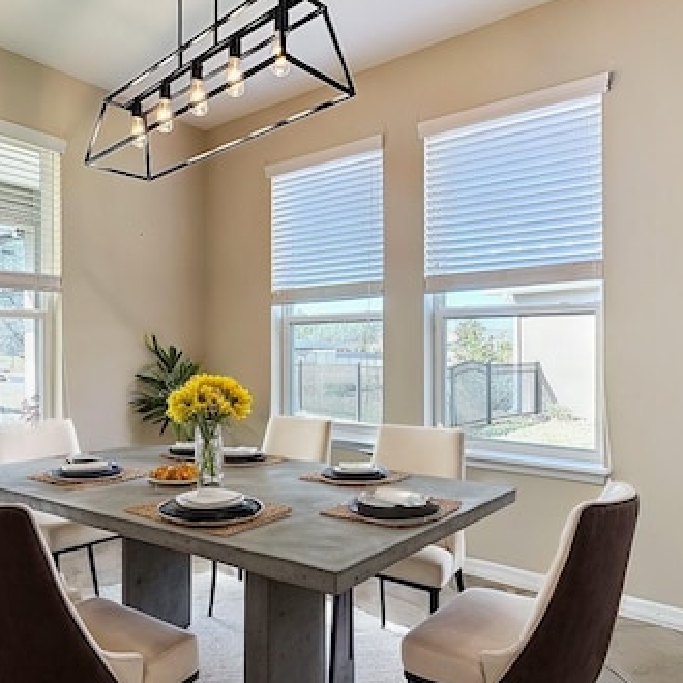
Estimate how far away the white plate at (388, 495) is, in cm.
185.2
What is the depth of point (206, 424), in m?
2.07
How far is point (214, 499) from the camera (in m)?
1.81
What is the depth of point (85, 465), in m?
2.36
